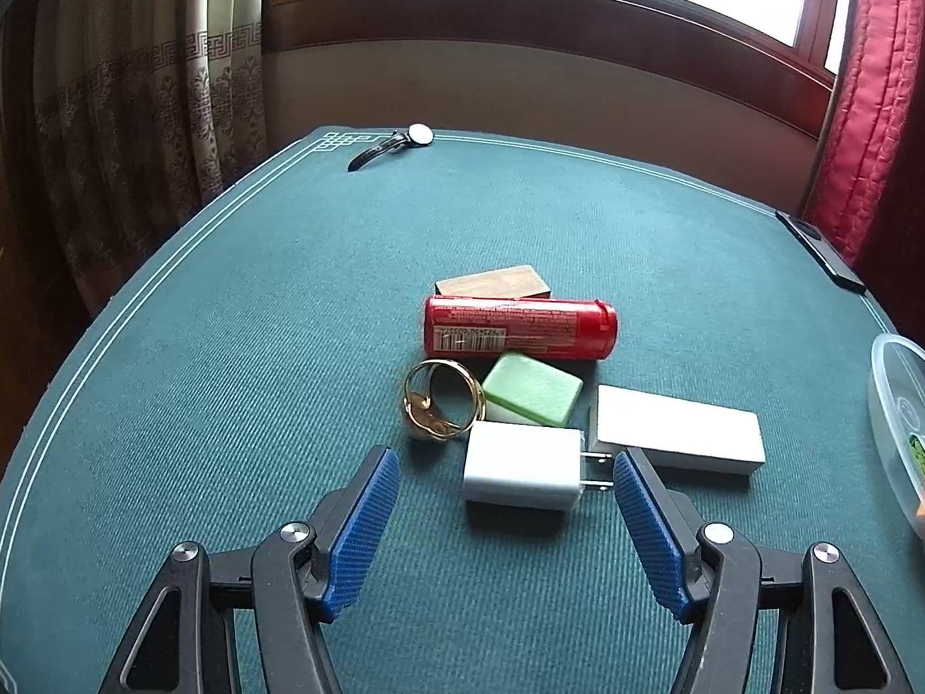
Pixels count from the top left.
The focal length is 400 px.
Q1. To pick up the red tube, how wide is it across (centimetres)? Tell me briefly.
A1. The red tube: about 2.4 cm.

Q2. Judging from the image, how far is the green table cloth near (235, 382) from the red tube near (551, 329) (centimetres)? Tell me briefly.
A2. Best guess: 16.1 cm.

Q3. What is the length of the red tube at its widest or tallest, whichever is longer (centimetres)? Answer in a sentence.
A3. I'd guess 8.9 cm.

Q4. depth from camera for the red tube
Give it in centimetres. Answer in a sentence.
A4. I'd estimate 18.1 cm.

